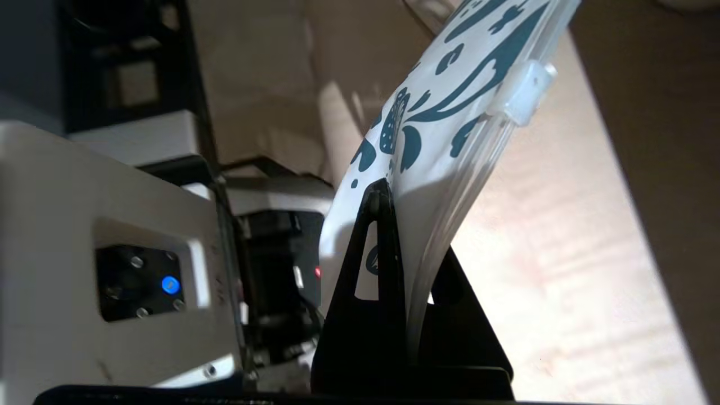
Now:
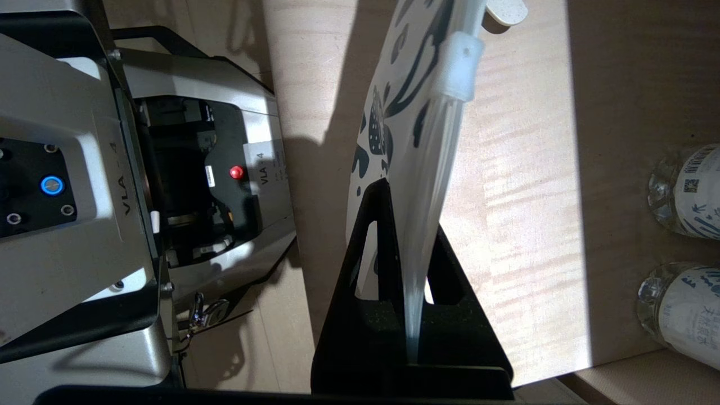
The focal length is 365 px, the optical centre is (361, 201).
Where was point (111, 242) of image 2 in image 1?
[206, 328]
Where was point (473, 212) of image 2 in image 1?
[529, 283]
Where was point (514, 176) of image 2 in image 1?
[569, 243]
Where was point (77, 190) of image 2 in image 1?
[186, 287]
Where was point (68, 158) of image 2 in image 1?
[182, 261]
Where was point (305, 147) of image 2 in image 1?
hidden
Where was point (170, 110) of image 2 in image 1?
[265, 222]
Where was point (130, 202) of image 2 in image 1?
[224, 295]
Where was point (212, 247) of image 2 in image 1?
[301, 346]
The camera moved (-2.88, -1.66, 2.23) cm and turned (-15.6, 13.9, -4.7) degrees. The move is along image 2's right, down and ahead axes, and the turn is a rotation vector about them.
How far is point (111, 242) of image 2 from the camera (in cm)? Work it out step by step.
Match in image 1: (206, 328)
Lens distortion: small
Without the rotation = (206, 328) rotated by (15.6, -13.9, 4.7) degrees = (92, 216)
Parallax in y = 216 - 242 = -26 px
Pixels from centre = 216 - 201 = 15 px
Depth = (focal length · move down - pixels from centre · move ahead) / parallax = (365 · (-1.66) - 15 · 2.23) / (-26) = (-605.9 - 33.45) / (-26) = -639.35 / (-26) = 24.6 cm
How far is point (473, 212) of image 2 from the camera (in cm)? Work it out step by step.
Match in image 1: (529, 283)
Lens distortion: small
Without the rotation = (529, 283) rotated by (15.6, -13.9, 4.7) degrees = (425, 188)
Parallax in x = 425 - 473 = -48 px
Pixels from centre = 425 - 361 = 64 px
Depth = (focal length · move right - pixels from centre · move ahead) / parallax = (365 · (-2.88) - 64 · 2.23) / (-48) = (-1051.2 - 142.72) / (-48) = -1193.92 / (-48) = 24.9 cm
